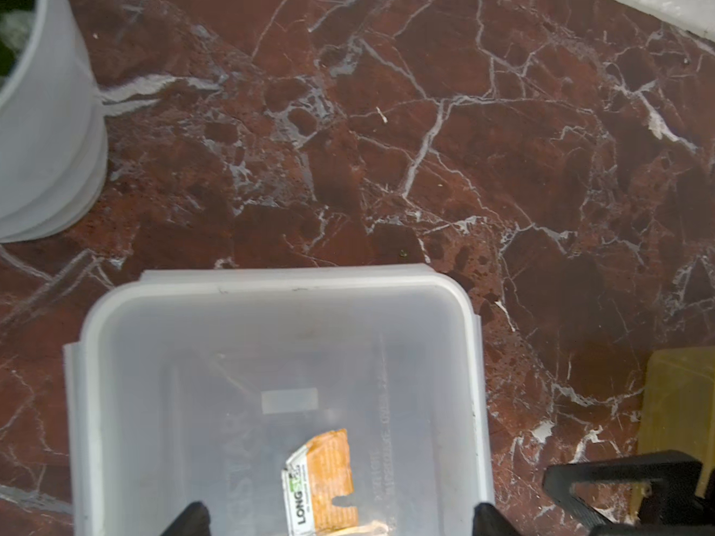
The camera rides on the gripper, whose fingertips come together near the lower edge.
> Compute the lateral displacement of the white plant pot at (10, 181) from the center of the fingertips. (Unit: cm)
Left by 11.6 cm.
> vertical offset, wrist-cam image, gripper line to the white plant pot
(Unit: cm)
Up by 7.1 cm.
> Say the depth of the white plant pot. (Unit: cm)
~12.6 cm.
